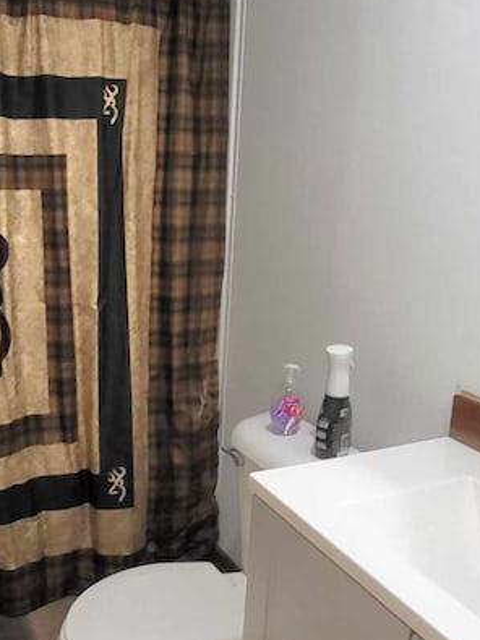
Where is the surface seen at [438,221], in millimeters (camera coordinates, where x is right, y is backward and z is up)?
(391, -1408, 198)

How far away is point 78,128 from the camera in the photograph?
1.87m

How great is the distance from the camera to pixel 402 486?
1.18m

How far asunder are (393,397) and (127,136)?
1.04 metres

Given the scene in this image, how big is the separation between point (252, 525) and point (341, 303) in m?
0.67

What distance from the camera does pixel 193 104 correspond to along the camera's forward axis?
6.59 feet

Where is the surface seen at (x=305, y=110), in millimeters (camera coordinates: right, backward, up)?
(162, -1757, 532)

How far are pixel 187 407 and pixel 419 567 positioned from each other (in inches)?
44.9

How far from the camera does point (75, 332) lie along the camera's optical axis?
1.98 metres

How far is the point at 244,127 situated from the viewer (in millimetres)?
2040

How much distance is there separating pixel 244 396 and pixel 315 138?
0.82m

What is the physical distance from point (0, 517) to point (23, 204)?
3.01 feet

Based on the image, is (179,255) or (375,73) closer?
(375,73)

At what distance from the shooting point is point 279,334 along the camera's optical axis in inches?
76.0

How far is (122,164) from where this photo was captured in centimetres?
194

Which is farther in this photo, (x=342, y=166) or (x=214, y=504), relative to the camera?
(x=214, y=504)

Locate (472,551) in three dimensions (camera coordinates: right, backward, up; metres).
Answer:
(0.38, -1.19, -0.38)

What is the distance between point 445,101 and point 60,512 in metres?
1.57

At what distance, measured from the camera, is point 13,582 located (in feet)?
6.68

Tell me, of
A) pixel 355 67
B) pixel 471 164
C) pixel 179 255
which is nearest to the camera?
pixel 471 164

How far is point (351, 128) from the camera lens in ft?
5.28

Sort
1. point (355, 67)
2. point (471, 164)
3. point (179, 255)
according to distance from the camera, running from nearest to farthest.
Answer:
1. point (471, 164)
2. point (355, 67)
3. point (179, 255)
